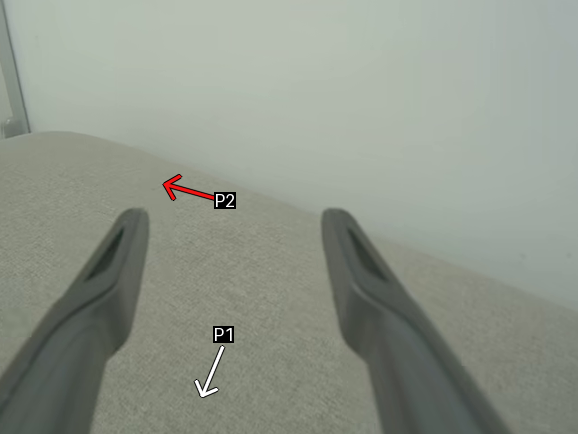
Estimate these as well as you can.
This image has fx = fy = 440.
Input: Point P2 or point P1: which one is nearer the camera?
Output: Pretty sure it's point P1.
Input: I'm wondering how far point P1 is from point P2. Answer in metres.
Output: Roughly 0.278 meters.
